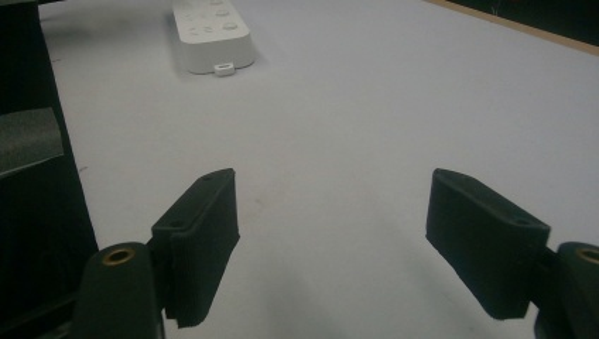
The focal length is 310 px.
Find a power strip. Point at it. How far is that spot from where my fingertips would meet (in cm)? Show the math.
Where the fingertips would meet: at (323, 187), depth ≈ 11.2 cm
Power strip: at (212, 27), depth ≈ 30.9 cm
Ahead = object depth − fingertip depth = 30.9 − 11.2 = 19.7 cm
Right of the fingertips ≈ -9.6 cm
Down from the fingertips ≈ -15.0 cm
Straight-line distance = √(ahead² + right² + down²) = √(19.7² + (-9.6)² + (-15.0)²) = 26.6 cm
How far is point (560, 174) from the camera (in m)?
0.208
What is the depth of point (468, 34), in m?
0.391
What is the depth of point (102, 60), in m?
0.324
